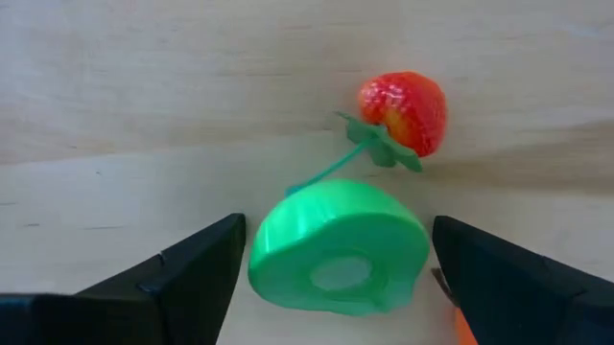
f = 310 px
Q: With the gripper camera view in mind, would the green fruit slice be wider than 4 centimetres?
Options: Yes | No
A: Yes
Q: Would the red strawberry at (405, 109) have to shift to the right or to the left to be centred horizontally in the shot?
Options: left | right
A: left
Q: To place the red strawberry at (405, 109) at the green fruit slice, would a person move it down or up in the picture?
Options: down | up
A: down
